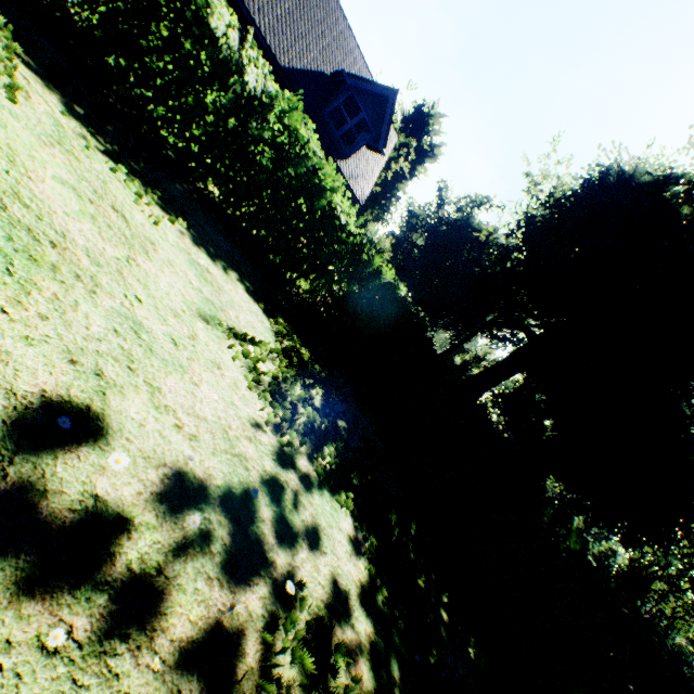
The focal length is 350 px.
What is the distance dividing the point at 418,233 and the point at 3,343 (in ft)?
211

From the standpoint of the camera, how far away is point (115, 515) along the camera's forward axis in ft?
5.62

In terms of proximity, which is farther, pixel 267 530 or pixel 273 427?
pixel 273 427

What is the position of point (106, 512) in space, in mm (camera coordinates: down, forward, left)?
(805, 1689, 1169)

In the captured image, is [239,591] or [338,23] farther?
[338,23]

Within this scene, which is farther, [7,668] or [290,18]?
[290,18]

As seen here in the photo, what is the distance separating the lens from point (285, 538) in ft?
8.87

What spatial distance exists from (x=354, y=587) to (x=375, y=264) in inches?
248

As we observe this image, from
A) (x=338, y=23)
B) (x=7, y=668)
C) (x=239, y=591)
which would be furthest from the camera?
(x=338, y=23)

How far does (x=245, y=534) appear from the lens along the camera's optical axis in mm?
2361

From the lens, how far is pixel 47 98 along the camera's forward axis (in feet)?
11.8

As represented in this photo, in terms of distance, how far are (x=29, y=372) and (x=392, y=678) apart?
134 inches

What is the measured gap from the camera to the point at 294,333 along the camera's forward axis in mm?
6445

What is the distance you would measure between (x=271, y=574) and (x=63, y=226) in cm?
295

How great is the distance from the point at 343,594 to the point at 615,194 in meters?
35.7

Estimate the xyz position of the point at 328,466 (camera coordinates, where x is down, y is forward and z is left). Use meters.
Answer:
(1.46, 4.23, 0.23)

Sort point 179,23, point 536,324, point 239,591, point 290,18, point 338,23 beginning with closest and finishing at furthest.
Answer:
point 239,591
point 179,23
point 290,18
point 338,23
point 536,324

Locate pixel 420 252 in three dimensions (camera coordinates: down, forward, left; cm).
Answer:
(-1728, 6319, -1333)

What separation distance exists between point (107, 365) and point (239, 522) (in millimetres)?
1342

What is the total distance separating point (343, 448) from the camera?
5117 mm

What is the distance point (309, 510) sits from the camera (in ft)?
10.7

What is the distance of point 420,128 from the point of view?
47.1 m

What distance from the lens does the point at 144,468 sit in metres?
1.99
